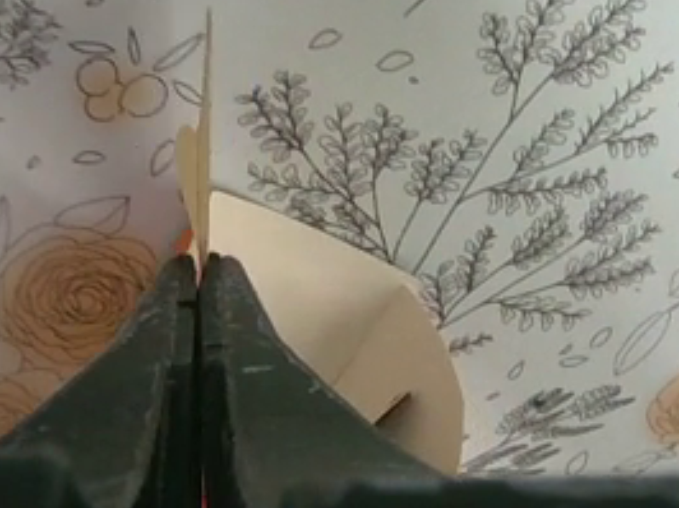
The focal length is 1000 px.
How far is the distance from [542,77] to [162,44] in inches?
3.07

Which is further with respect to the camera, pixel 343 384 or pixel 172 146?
pixel 343 384

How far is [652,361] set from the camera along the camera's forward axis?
0.261 metres

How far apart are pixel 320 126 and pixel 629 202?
75mm

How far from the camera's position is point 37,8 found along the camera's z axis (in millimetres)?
175

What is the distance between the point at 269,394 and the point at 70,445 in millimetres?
21

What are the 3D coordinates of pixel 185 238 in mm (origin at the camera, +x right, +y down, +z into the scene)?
(-32, -3, 208)

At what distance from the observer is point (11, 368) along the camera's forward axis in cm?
22.0

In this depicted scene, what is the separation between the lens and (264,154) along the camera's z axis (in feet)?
0.667

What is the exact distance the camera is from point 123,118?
19.2 cm

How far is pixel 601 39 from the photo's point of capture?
20.5 centimetres

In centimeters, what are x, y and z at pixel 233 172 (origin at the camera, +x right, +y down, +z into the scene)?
(-2.2, -1.7, 20.4)

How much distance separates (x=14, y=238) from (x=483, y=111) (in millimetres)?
100

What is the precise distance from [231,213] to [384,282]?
0.133 ft

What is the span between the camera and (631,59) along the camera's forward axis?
0.688 ft

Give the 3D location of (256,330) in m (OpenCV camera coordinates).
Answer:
(-0.010, 0.008, 0.113)

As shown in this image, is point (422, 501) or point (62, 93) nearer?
point (422, 501)

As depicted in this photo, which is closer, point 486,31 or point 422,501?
point 422,501

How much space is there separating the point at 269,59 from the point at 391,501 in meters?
0.164

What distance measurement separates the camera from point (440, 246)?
0.743ft

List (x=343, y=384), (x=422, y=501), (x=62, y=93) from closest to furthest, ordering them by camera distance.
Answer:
(x=422, y=501), (x=62, y=93), (x=343, y=384)

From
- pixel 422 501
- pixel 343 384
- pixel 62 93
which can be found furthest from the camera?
pixel 343 384

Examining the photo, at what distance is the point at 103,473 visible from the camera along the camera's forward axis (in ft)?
0.243
